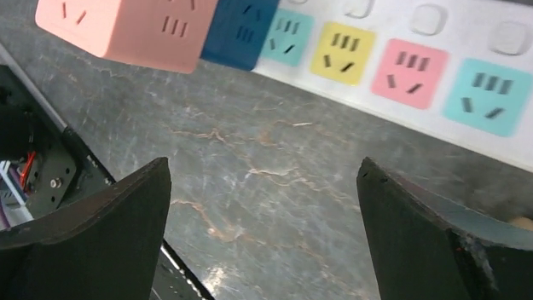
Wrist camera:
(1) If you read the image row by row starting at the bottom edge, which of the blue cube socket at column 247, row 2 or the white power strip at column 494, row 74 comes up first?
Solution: The white power strip
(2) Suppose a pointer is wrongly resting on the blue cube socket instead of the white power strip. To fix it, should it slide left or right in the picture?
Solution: Right
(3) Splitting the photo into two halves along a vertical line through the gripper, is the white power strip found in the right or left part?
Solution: Right
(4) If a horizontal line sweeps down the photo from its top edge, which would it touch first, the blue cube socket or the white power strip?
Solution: The blue cube socket
